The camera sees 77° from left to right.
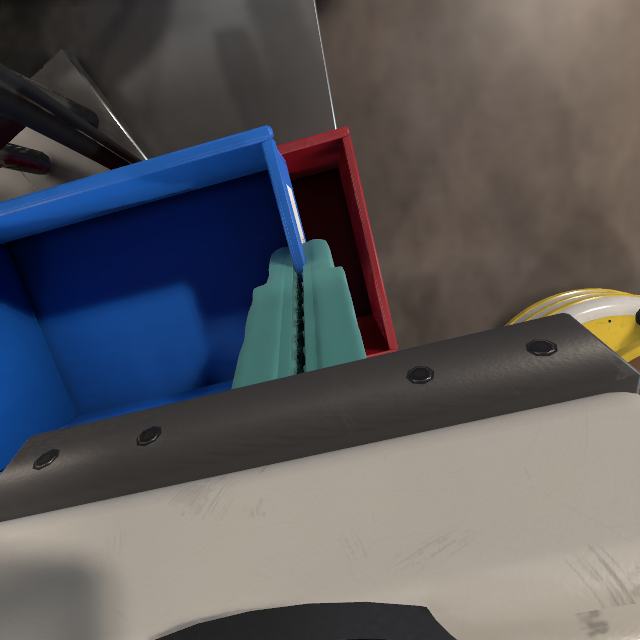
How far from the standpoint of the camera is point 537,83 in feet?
3.336

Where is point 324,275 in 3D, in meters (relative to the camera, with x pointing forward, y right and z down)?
(0.140, 0.002, -0.016)

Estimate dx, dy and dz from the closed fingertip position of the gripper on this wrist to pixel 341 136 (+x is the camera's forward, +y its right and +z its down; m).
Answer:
(0.031, 0.019, -0.075)

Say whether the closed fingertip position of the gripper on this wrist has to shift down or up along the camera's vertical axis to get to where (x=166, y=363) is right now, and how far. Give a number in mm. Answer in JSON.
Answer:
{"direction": "down", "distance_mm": 49}

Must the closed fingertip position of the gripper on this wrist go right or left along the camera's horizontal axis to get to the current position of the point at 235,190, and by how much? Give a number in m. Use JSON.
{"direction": "left", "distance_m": 0.036}

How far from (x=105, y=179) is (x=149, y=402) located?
0.414ft

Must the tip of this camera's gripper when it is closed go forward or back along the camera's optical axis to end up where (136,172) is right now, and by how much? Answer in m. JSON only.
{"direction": "back", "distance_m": 0.035}

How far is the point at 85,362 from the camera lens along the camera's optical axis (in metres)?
0.228

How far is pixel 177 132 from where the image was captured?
32.0 cm

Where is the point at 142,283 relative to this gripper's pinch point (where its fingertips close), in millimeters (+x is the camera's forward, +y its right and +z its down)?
(32, -90, 4)

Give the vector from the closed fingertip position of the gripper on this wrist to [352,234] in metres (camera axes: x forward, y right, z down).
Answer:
(0.147, 0.034, -0.047)

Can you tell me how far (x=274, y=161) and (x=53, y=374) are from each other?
179mm

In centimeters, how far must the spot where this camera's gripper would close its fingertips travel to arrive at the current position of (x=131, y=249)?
9.9

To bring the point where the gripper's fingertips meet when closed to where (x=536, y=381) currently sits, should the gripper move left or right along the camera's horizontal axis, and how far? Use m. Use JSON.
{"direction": "right", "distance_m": 0.040}

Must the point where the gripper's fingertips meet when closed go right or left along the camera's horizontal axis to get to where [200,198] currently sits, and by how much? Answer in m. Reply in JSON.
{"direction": "left", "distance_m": 0.055}

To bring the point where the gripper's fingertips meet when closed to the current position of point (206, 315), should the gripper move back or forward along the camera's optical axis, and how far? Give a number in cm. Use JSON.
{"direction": "forward", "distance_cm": 3.5}

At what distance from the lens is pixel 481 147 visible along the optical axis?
1.054 m

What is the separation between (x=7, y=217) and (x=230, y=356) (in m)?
0.117

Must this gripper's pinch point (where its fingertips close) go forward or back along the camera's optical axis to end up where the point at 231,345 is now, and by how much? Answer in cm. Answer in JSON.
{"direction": "forward", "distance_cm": 3.9}

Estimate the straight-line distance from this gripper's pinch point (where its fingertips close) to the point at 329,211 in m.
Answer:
0.158
